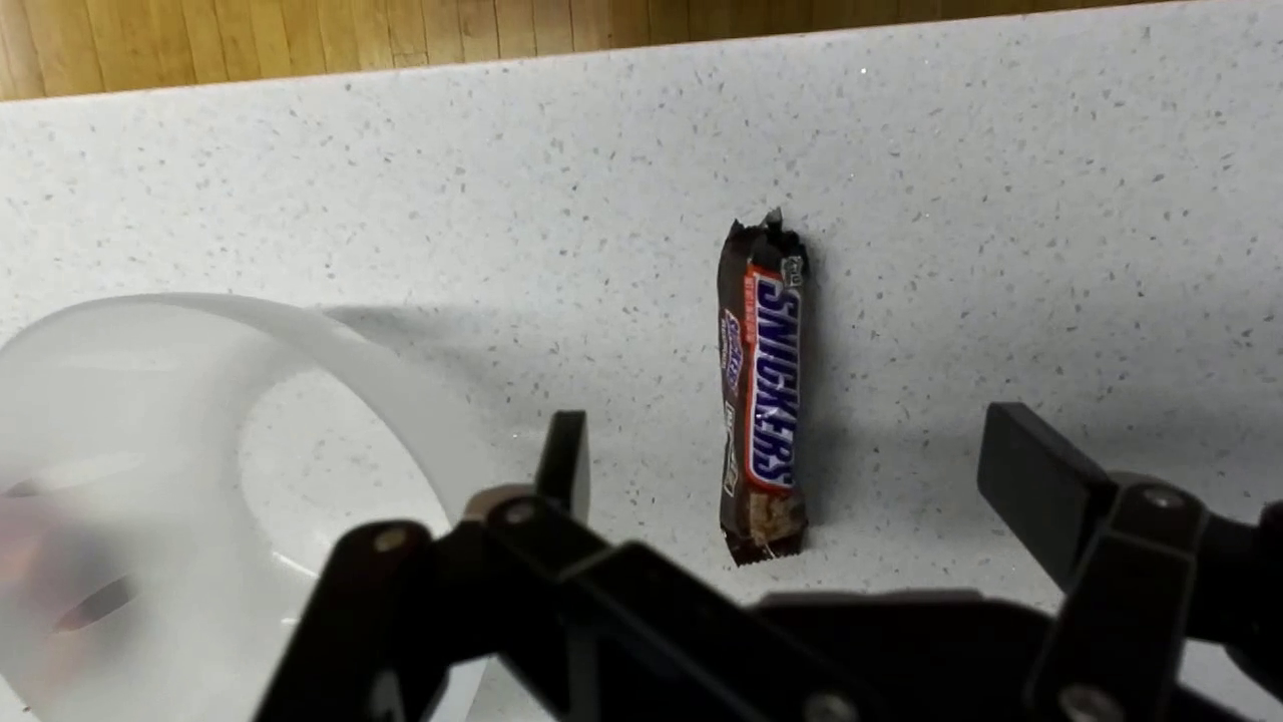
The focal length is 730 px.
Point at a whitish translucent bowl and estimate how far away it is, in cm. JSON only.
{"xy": [374, 350], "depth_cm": 25.0}
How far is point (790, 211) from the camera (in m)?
0.270
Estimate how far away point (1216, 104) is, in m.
0.239
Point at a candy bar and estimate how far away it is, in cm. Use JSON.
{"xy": [764, 390], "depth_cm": 25.8}
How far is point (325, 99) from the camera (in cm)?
28.8
